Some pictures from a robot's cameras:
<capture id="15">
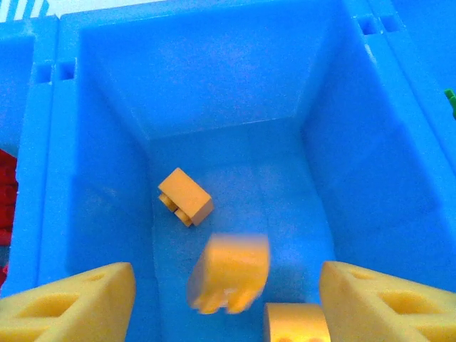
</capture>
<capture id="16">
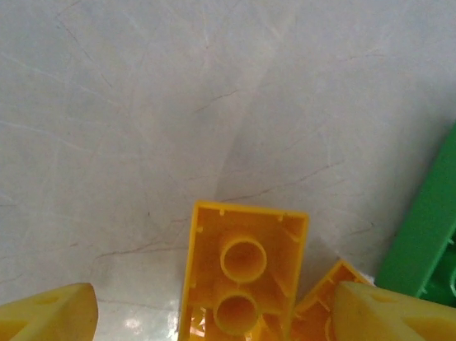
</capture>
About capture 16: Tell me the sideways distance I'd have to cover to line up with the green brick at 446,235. 0.066 metres right, roughly.
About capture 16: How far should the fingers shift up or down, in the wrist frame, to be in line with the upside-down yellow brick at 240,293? Nudge it 0.004 metres up.
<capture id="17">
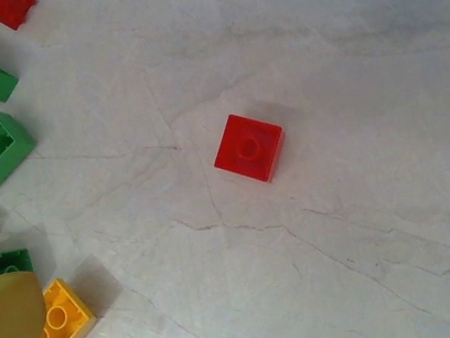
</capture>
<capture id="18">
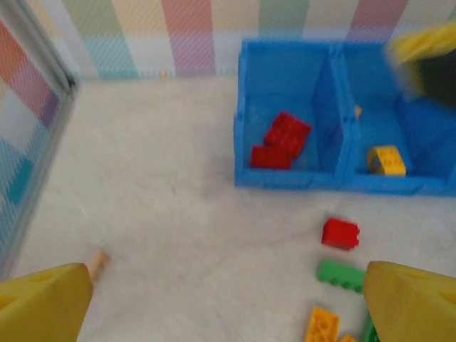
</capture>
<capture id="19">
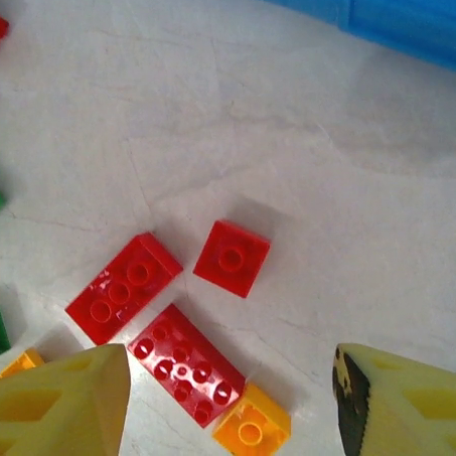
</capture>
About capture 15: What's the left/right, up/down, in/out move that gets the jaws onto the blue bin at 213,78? That's 0.007 metres left, 0.048 metres up and 0.115 metres forward.
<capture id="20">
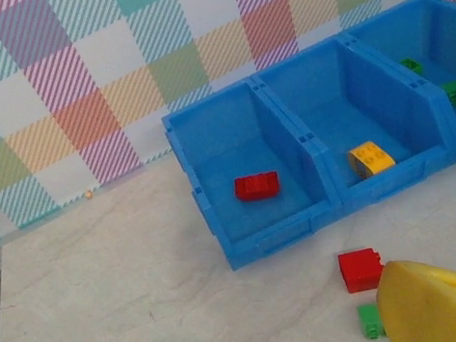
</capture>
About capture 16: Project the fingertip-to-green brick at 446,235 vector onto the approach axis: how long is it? Roughly 0.006 metres.
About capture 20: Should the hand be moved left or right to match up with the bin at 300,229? From what I can see, right.
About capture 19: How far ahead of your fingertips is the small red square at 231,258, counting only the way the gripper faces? Something like 0.111 metres.
